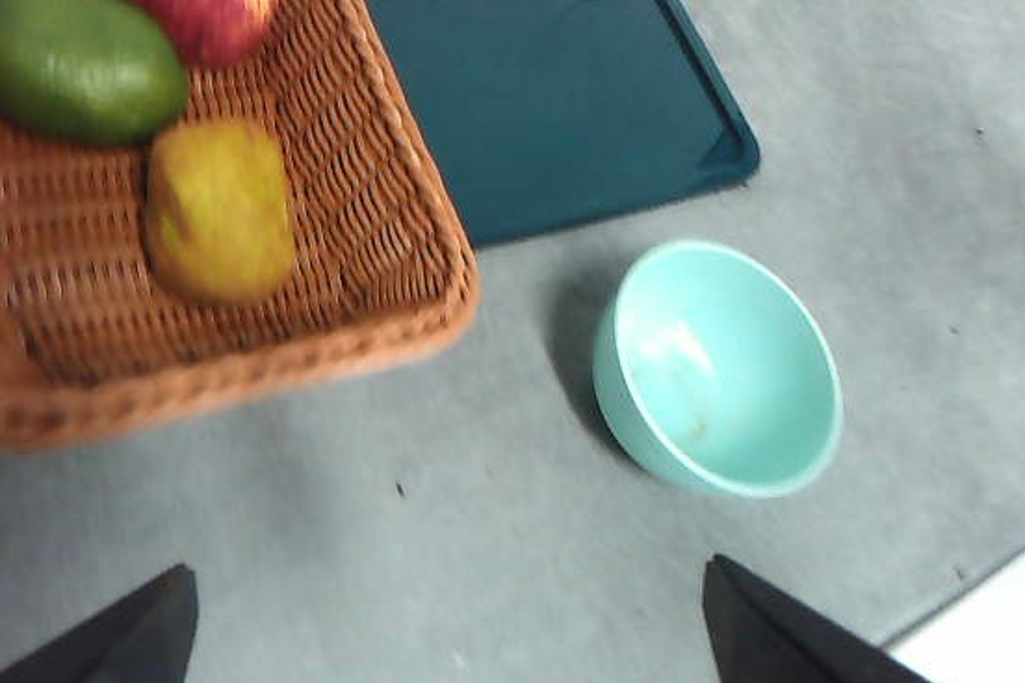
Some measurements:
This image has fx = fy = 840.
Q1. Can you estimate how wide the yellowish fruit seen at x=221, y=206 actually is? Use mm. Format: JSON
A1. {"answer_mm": 54}

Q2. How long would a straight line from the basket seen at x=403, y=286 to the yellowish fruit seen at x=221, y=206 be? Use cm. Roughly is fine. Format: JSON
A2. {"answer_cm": 8}

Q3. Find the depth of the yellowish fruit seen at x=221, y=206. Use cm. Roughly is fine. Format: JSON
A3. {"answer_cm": 31}

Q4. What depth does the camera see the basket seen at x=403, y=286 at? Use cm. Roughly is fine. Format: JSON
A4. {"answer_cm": 35}

